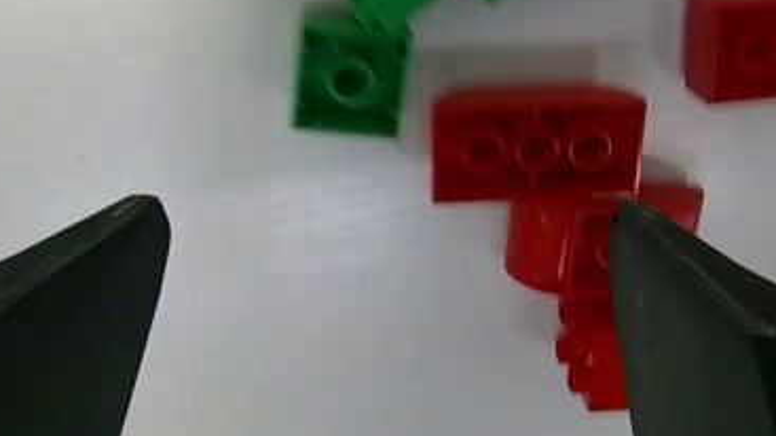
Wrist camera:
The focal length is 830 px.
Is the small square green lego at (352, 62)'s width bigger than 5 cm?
Nope.

